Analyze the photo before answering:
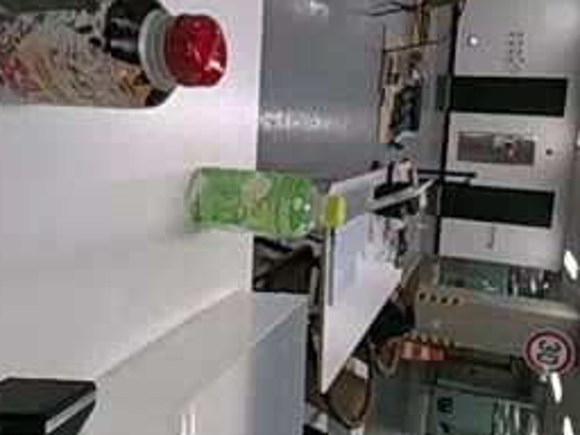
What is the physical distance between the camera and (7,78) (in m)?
0.285

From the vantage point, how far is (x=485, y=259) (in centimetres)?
928.5

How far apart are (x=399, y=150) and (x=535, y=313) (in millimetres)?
3589

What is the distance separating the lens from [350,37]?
3685mm

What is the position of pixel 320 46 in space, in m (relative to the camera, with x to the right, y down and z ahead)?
(0.207, -1.142, 3.212)

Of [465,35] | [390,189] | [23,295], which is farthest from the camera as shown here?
[465,35]

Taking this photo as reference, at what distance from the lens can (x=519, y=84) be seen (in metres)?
8.403

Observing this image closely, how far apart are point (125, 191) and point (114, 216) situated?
2.2cm

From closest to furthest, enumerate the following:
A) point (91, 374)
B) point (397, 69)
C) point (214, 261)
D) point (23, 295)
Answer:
point (23, 295)
point (91, 374)
point (214, 261)
point (397, 69)

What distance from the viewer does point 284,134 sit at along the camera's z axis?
9.301 ft

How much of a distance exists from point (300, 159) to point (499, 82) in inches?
274.24

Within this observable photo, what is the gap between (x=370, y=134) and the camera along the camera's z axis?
4446 millimetres

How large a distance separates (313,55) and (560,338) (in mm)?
3555

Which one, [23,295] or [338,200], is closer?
[23,295]

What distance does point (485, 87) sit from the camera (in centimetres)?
866.2

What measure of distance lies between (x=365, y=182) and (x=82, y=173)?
125.5 centimetres

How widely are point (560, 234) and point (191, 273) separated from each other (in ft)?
31.103

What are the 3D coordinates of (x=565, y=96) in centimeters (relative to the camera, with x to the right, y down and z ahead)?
(486.1, -214.2, 811.6)

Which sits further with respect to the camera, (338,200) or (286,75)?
(286,75)

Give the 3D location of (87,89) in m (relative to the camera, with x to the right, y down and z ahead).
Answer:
(-0.108, -0.069, 0.272)

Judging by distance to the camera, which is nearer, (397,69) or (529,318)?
(397,69)

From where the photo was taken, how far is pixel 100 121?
37.2 centimetres

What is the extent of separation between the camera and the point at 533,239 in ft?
28.845
